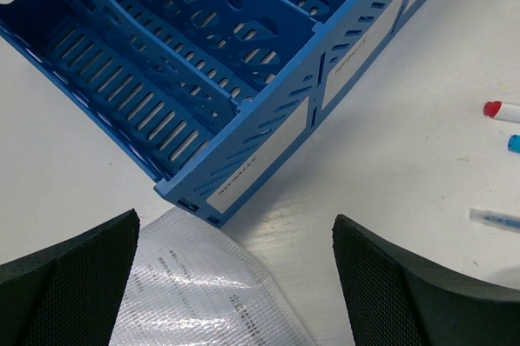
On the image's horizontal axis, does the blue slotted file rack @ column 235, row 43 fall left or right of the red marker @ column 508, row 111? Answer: left
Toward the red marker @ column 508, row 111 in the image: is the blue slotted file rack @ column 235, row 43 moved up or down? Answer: down
